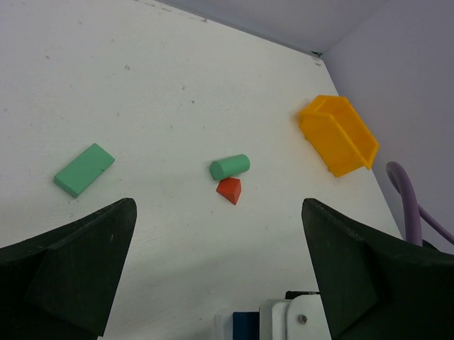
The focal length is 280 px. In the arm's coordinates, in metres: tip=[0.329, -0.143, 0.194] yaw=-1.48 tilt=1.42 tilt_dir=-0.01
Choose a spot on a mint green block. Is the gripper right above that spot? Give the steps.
Mint green block: at (78, 175)
Where the gripper would land: (116, 277)
Error right in the picture ≈ -0.065 m
Error up in the picture ≈ 0.092 m
Picture right, in the arm's axes = (cos(yaw), sin(yaw)) = (cos(-1.48), sin(-1.48)) = (0.091, -0.996)
Picture up, in the arm's axes = (-sin(yaw), cos(yaw)) = (0.996, 0.091)
Move = error right · picture right + error up · picture up = -0.065 · (0.091, -0.996) + 0.092 · (0.996, 0.091) = (0.086, 0.073) m
New position = tip + move = (0.329, -0.143) + (0.086, 0.073) = (0.415, -0.070) m
Distance to move = √(0.086² + 0.073²) = 0.113 m
Lined up (within 0.02 m)? 0.113 ≥ 0.02, so no
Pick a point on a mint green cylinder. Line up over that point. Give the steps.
Mint green cylinder: at (229, 166)
Where the gripper would land: (116, 277)
Error right in the picture ≈ 0.119 m
Error up in the picture ≈ 0.162 m
Picture right, in the arm's axes = (cos(yaw), sin(yaw)) = (cos(-1.48), sin(-1.48)) = (0.091, -0.996)
Picture up, in the arm's axes = (-sin(yaw), cos(yaw)) = (0.996, 0.091)
Move = error right · picture right + error up · picture up = 0.119 · (0.091, -0.996) + 0.162 · (0.996, 0.091) = (0.172, -0.104) m
New position = tip + move = (0.329, -0.143) + (0.172, -0.104) = (0.501, -0.247) m
Distance to move = √(0.172² + (-0.104)²) = 0.201 m
Already lined up (within 0.02 m)? 0.201 ≥ 0.02, so no
